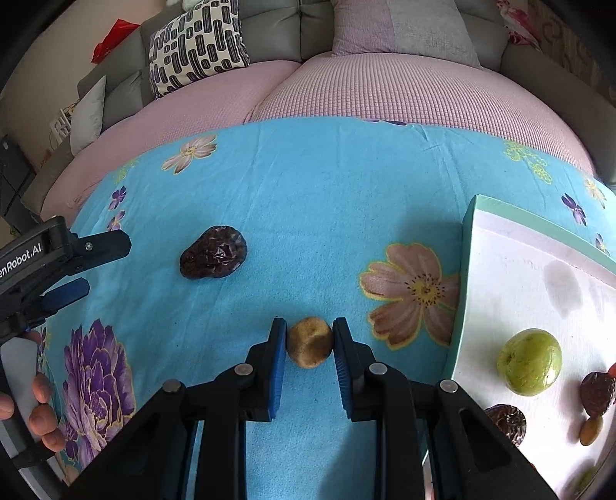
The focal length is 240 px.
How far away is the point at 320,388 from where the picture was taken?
0.121 m

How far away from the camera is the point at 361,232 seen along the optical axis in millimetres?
166

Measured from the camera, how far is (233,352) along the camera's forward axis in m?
0.140

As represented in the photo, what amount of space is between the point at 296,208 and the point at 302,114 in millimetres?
220

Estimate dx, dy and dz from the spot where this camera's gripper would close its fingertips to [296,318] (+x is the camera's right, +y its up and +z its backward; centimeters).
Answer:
(-0.8, 0.3, -1.6)

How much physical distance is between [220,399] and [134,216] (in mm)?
268

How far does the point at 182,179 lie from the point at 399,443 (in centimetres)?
29.9

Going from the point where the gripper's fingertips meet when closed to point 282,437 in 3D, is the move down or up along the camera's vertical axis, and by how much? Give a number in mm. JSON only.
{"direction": "down", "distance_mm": 63}

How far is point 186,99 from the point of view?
1.465ft

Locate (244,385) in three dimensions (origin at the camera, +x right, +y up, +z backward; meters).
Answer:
(-0.022, -0.042, -0.073)

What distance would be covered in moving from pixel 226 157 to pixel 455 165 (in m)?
0.245

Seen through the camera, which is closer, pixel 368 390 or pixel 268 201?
pixel 368 390

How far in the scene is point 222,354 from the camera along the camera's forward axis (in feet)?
0.460

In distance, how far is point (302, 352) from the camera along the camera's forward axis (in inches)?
4.28

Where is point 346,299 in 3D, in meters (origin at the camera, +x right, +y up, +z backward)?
(0.025, -0.022, -0.145)

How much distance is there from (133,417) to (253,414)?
1.66 inches

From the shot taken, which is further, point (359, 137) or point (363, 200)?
point (359, 137)

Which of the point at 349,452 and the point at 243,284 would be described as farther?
the point at 243,284

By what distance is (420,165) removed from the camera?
0.187 meters

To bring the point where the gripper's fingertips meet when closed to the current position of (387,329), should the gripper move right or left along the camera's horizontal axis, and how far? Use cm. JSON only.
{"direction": "right", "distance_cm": 4.7}

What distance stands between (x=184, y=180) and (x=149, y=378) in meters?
0.214

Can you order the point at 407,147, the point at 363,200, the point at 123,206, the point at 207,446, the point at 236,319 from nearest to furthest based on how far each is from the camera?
the point at 207,446 < the point at 236,319 < the point at 363,200 < the point at 407,147 < the point at 123,206

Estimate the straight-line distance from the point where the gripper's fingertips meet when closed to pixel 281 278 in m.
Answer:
0.045

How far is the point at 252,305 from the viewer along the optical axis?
154 mm

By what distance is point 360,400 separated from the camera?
69mm

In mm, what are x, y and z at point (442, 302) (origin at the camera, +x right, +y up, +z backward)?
(86, -24, -131)

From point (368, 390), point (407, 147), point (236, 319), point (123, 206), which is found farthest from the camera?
point (123, 206)
